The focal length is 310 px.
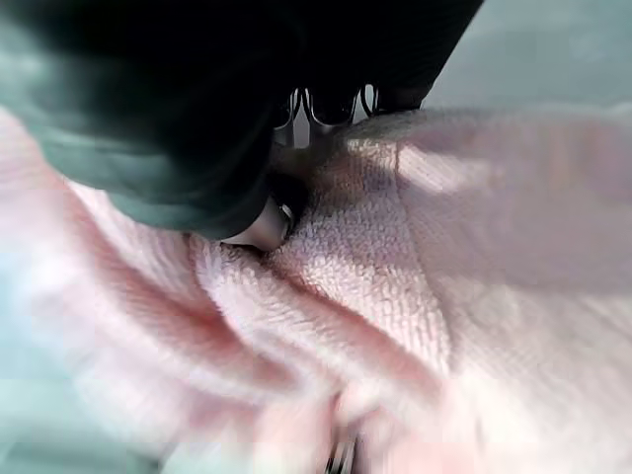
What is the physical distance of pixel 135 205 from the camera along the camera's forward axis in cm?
8.2

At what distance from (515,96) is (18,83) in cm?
19.8

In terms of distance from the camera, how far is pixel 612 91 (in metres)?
0.156

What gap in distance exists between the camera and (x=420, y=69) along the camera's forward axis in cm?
9.6

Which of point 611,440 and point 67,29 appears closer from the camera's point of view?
point 67,29

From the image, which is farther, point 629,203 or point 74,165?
point 629,203

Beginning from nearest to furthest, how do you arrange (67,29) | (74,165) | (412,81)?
1. (67,29)
2. (74,165)
3. (412,81)

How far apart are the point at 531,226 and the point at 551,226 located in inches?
0.45

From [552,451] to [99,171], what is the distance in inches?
8.31

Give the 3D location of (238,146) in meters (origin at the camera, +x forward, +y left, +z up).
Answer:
(0.077, 0.015, 0.026)

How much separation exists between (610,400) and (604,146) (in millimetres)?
122

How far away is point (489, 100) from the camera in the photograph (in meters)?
0.159

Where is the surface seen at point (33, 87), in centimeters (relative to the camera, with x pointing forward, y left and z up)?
(5.0, 4.3, 2.6)

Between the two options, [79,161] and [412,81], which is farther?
[412,81]

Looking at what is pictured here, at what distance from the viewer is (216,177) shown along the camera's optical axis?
0.076m

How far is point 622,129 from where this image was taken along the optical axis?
0.150 metres

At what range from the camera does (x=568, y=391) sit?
0.466ft

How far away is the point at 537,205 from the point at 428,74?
0.100 meters

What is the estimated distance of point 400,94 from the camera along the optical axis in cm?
10.6

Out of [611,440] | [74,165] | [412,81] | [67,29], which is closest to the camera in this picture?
[67,29]

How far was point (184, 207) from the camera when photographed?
83mm

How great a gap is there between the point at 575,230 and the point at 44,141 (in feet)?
0.691

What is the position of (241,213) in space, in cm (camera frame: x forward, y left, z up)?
(9.8, 1.9, 1.2)
